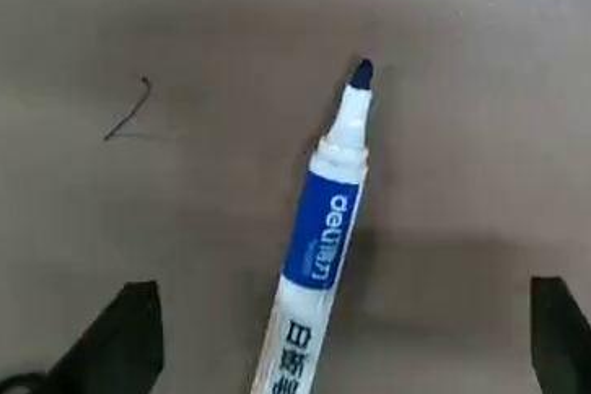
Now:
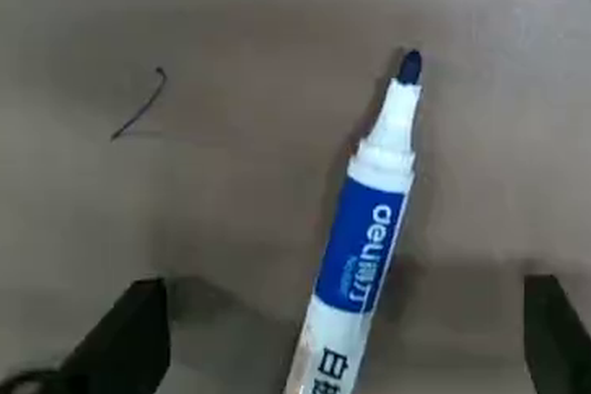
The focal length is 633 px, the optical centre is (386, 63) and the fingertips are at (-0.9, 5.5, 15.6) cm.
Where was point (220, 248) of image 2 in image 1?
[200, 235]
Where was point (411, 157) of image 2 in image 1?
[364, 152]
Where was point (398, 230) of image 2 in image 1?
[354, 215]
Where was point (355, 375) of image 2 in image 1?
[321, 344]
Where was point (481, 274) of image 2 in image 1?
[439, 247]
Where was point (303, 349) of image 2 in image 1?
[274, 320]
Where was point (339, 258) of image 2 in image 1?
[302, 241]
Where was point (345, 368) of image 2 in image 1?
[310, 339]
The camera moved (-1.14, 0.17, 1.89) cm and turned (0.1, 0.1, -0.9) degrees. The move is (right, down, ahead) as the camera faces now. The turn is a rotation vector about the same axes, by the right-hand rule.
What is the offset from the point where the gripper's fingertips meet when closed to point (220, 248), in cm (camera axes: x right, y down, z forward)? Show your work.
Same point in image 1: (200, 235)
Lens distortion: small
With the camera's turn undone = (200, 235) rotated by (-0.1, -0.1, 0.9) degrees = (196, 233)
Disparity in x = 196 − 220 = -24 px
Pixels from centre = 196 − 386 = -190 px
Depth = (focal length × move right − pixels from centre × move ahead) ÷ disparity = (633 × (-1.14) − (-190) × 1.89) ÷ (-24) = (-721.62 − (-359.1)) ÷ (-24) = -362.52 ÷ (-24) = 15.1 cm
Right of the camera = (x − centre x) × depth ÷ focal length = (220 − 386) × 15.1 ÷ 633 = -4.0 cm
Down from the camera = (y − centre y) × depth ÷ focal length = (248 − 63) × 15.1 ÷ 633 = 4.4 cm
Offset = (right, down, depth) − fingertips = (-4.0, 4.4, 15.1) − (-0.9, 5.5, 15.6) = (-3.1, -1.1, -0.5) cm
Is that point where the fingertips would close? maybe
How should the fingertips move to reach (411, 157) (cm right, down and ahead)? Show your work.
Same point in image 1: (364, 152)
Lens distortion: small
With the camera's turn undone = (364, 152) rotated by (-0.1, -0.1, 0.9) degrees = (361, 153)
Disparity in x = 361 − 411 = -50 px
Pixels from centre = 361 − 386 = -25 px
Depth = (focal length × move right − pixels from centre × move ahead) ÷ disparity = (633 × (-1.14) − (-25) × 1.89) ÷ (-50) = (-721.62 − (-47.25)) ÷ (-50) = -674.37 ÷ (-50) = 13.5 cm
Right of the camera = (x − centre x) × depth ÷ focal length = (411 − 386) × 13.5 ÷ 633 = 0.5 cm
Down from the camera = (y − centre y) × depth ÷ focal length = (157 − 63) × 13.5 ÷ 633 = 2.0 cm
Offset = (right, down, depth) − fingertips = (0.5, 2.0, 13.5) − (-0.9, 5.5, 15.6) = (1.4, -3.5, -2.1) cm
Is that point where the fingertips would close? no
